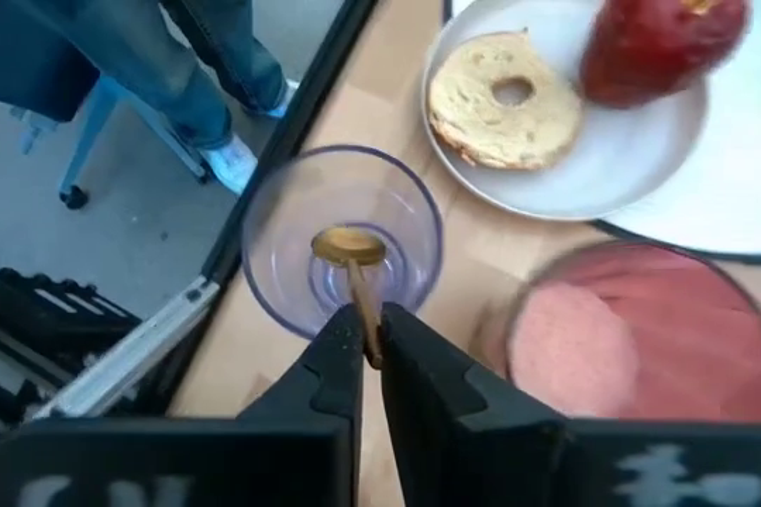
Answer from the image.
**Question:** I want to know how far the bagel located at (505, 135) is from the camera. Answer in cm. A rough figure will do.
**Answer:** Around 31 cm.

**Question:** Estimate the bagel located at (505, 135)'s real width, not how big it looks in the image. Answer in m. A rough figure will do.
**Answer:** Around 0.10 m.

